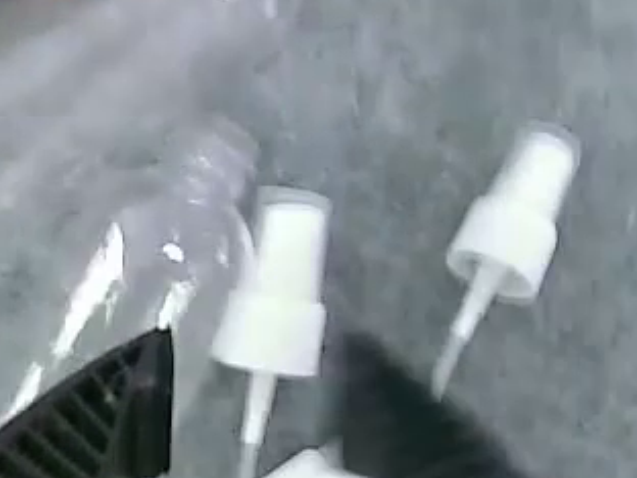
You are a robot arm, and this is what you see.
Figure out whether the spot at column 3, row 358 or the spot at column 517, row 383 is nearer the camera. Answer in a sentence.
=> Of the two, the spot at column 517, row 383 and the spot at column 3, row 358, the one nearest the camera is the spot at column 3, row 358.
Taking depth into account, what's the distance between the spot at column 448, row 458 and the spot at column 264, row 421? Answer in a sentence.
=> From the spot at column 448, row 458 to the spot at column 264, row 421 it is 4.6 inches.
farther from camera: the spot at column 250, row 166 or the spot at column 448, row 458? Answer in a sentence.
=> Of the spot at column 250, row 166 and the spot at column 448, row 458, the one farther from the camera is the spot at column 250, row 166.
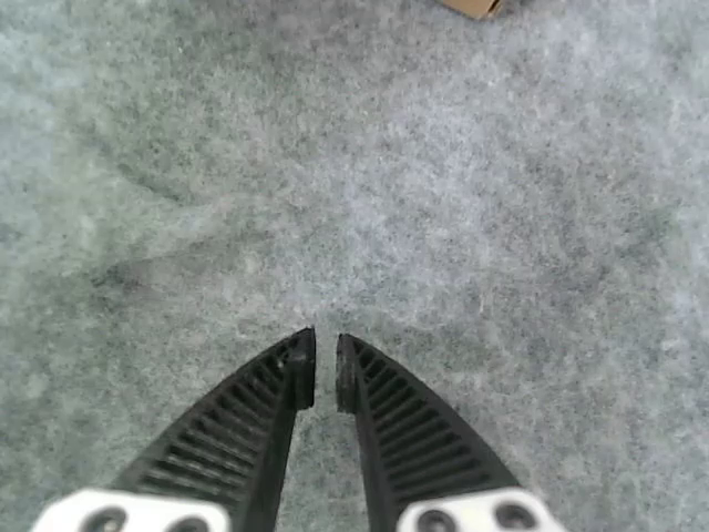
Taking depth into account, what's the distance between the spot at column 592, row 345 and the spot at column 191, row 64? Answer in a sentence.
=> From the spot at column 592, row 345 to the spot at column 191, row 64 it is 5.5 inches.
